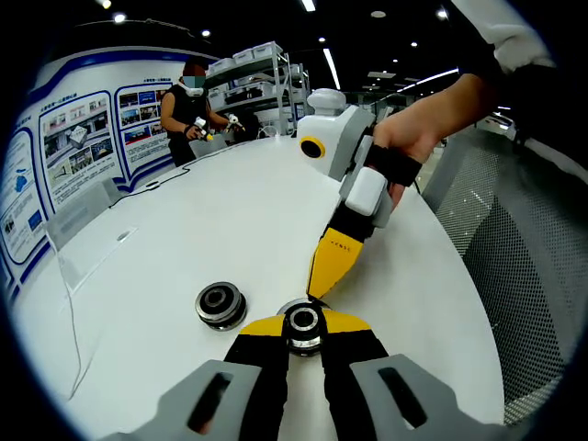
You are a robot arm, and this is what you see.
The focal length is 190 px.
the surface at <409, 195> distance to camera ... 12.3 inches.
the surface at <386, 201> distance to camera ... 5.6 inches.
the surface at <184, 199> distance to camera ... 16.9 inches.
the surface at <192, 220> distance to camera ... 12.4 inches.
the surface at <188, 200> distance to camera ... 16.3 inches.
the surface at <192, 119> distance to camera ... 41.3 inches.
